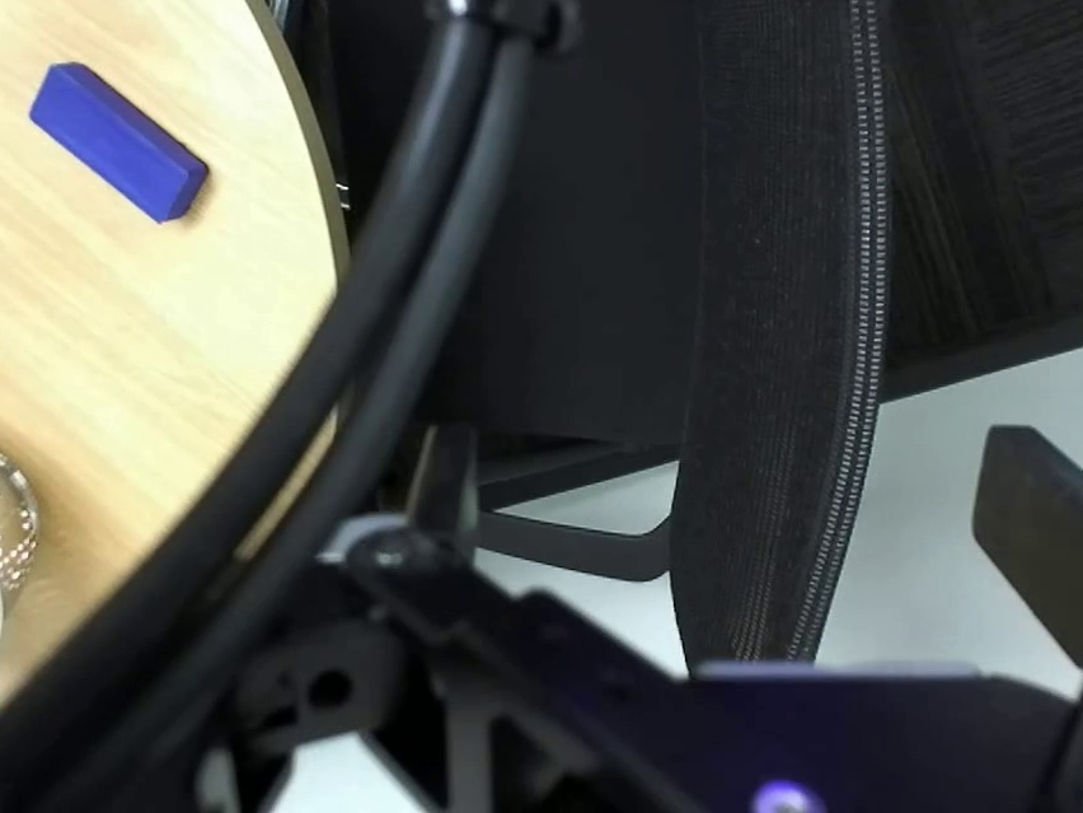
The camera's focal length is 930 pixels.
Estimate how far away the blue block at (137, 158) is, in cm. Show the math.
Actual span: about 12.9 cm
Opposite edges: (43, 80), (191, 202)
Span in pixels = sqrt((191 - 43)^2 + (202 - 80)^2) = 192 px
Distance from the camera = focal length * actual span / span in pixels = 930 * 12.9 / 192 = 62.5 cm
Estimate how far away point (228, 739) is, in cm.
8.8
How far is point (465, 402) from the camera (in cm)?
98.3
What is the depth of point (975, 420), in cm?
113.7
